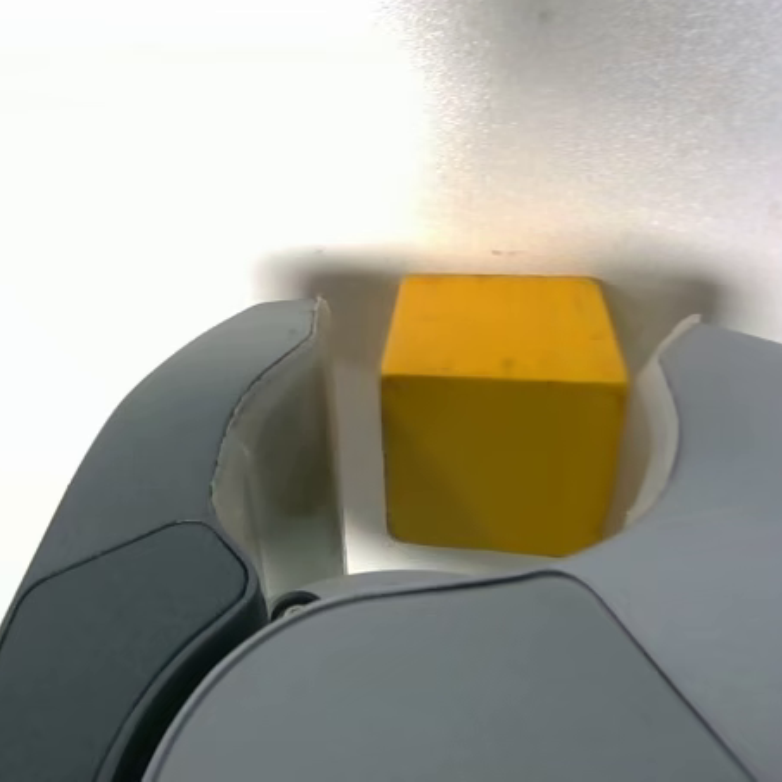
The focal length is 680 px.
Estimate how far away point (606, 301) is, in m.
0.139
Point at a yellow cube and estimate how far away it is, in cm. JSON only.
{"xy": [503, 406], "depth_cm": 11.0}
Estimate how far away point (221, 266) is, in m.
0.153
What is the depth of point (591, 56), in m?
0.116
